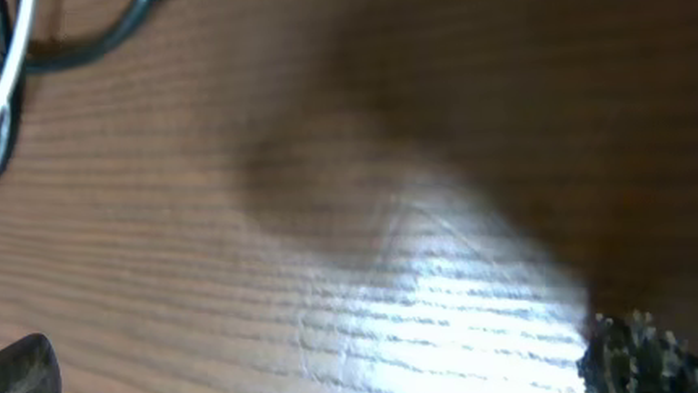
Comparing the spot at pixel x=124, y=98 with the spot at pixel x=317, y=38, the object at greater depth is the spot at pixel x=124, y=98.
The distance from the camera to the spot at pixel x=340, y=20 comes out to 10.9 cm.
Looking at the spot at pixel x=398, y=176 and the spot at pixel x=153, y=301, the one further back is the spot at pixel x=153, y=301.
